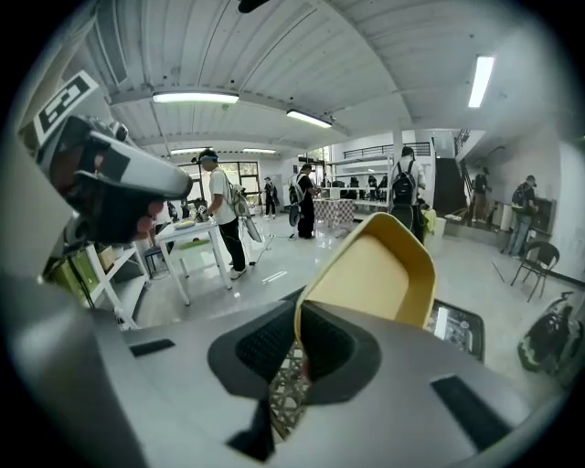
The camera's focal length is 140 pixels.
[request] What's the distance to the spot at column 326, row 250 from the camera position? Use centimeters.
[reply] I'd estimate 230.3 cm.
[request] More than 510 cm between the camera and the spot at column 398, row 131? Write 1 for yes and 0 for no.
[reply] 0
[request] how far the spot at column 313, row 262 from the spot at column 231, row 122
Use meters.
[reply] Estimated: 3.709 m.
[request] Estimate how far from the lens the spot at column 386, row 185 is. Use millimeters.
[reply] Close to 2956 mm.
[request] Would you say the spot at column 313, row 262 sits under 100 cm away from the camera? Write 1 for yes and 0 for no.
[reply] 0
